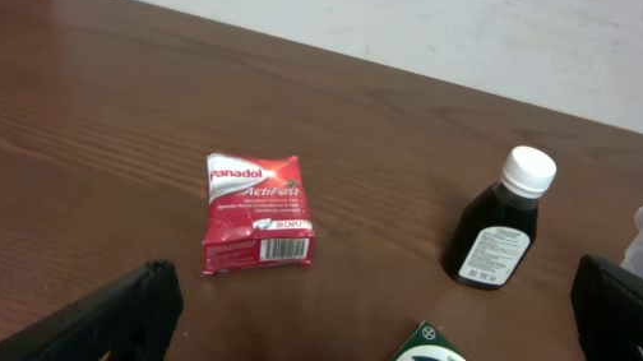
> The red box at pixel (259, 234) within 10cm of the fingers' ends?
no
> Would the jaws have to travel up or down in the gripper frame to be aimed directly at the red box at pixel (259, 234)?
down
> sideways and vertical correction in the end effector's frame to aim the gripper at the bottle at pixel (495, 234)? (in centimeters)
right 8.6cm and down 11.1cm
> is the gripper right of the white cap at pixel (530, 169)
no
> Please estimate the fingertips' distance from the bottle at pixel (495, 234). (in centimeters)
about 20.4cm
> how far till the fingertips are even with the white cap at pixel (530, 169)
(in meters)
about 0.148m
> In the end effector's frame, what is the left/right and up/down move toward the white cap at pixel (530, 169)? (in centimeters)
right 10.1cm and down 6.0cm
